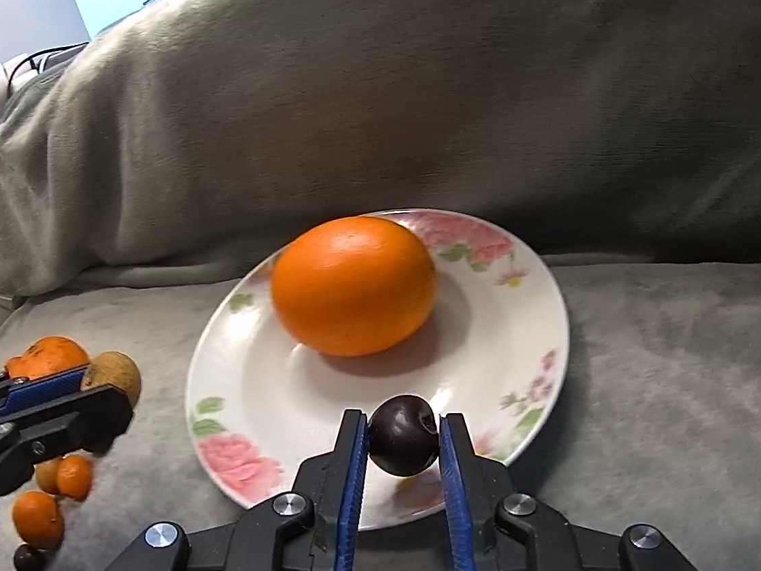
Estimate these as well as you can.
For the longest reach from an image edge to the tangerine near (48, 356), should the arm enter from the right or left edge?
right
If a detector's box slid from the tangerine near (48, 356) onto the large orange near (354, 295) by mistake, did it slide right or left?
right
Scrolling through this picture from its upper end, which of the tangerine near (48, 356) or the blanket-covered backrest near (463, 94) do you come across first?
the blanket-covered backrest
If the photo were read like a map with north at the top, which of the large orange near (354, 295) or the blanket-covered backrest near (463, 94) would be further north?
the blanket-covered backrest
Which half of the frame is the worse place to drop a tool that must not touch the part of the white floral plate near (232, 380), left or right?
left
